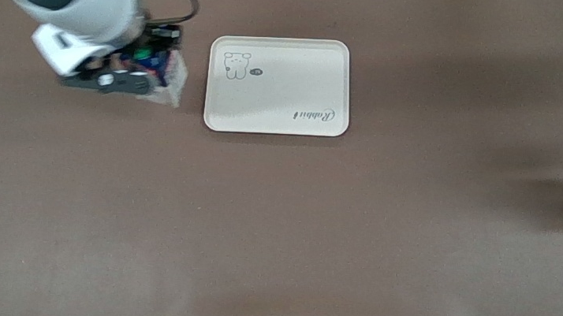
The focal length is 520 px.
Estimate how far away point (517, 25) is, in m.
1.165
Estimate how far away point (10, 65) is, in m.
1.164
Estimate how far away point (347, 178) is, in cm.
105.9
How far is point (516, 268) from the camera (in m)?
0.993
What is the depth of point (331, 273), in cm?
99.5
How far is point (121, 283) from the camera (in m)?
0.997
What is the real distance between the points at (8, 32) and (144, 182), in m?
0.484
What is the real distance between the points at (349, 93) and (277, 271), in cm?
39.2
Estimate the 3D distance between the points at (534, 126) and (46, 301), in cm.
103.6
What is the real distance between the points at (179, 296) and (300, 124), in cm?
41.3
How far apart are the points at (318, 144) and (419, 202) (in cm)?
23.2
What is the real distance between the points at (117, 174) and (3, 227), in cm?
24.2
